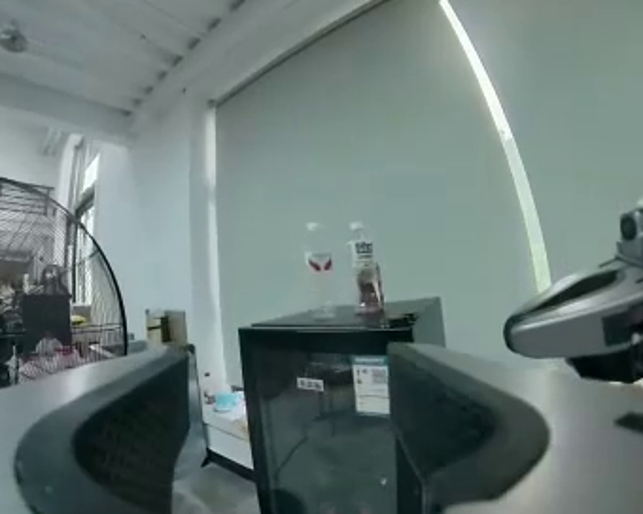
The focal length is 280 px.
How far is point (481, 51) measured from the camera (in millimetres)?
1004

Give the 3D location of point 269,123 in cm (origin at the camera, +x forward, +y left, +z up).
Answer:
(167.3, 32.5, 85.0)

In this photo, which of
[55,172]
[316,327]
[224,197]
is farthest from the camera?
[55,172]

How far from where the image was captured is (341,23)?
136.7 centimetres

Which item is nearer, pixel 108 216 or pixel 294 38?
pixel 294 38

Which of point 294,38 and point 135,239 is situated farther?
point 135,239

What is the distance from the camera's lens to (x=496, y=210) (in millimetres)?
1046

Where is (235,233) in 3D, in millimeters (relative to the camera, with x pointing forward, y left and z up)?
(1827, 566, 148)

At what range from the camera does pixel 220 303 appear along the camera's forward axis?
1.899m

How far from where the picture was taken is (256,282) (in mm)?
1725

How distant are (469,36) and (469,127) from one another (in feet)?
1.512

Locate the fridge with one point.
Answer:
(343, 475)

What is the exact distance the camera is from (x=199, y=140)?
6.142 ft

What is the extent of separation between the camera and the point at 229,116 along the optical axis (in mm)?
1890

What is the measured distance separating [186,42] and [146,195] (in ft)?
4.333

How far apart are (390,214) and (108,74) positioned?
2.517 metres

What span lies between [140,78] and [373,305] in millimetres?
2623

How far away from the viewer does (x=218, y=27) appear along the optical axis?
1.531 m
